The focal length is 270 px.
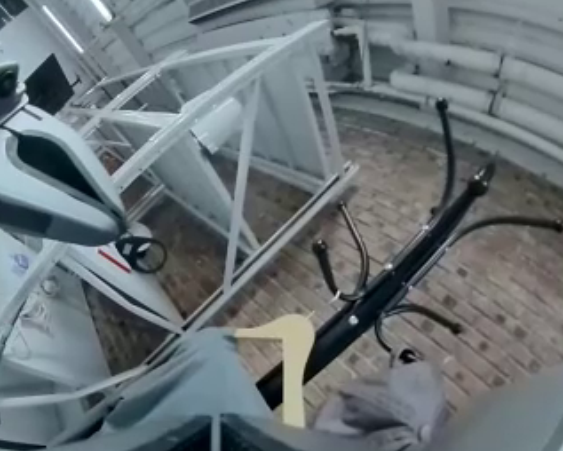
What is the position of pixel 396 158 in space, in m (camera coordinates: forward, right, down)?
(1.288, 0.546, -0.320)

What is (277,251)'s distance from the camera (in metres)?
1.041

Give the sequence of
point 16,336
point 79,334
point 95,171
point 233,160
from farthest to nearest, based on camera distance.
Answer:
point 233,160
point 79,334
point 16,336
point 95,171

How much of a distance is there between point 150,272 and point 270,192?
70.6 centimetres

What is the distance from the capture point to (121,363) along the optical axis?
3.191 feet

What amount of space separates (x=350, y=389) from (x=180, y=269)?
109.5 cm

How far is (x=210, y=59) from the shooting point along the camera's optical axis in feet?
3.260

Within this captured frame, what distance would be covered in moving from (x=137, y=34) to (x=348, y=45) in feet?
11.060

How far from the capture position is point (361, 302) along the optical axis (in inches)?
15.81

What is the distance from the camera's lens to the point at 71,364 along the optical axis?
69.8cm

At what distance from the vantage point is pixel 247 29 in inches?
67.13

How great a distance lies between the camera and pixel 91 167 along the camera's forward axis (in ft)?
0.512

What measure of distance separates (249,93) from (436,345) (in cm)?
90.7

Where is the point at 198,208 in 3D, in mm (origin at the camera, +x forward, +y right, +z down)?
(1329, -418, -94)

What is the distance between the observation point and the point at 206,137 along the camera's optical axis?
0.862 meters

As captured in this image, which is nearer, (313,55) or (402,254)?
(402,254)

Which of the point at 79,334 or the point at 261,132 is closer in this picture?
the point at 79,334

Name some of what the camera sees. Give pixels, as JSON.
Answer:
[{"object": "hanger", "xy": [292, 356]}]
